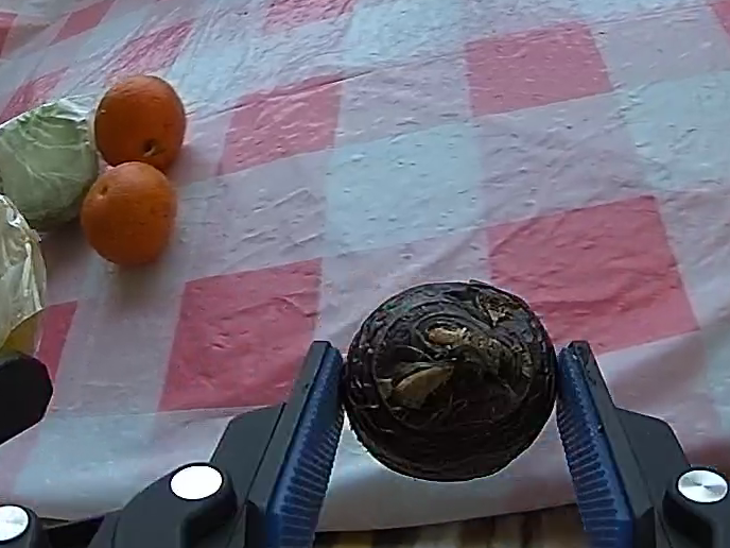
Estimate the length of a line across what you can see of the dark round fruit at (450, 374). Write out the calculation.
True size ≈ 3.8 cm
Edge pixels: (450, 281), (450, 481)
Size in pixels = 481 - 281 = 200 px
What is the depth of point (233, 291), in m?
0.22
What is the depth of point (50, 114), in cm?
26.7
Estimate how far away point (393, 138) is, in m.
0.26
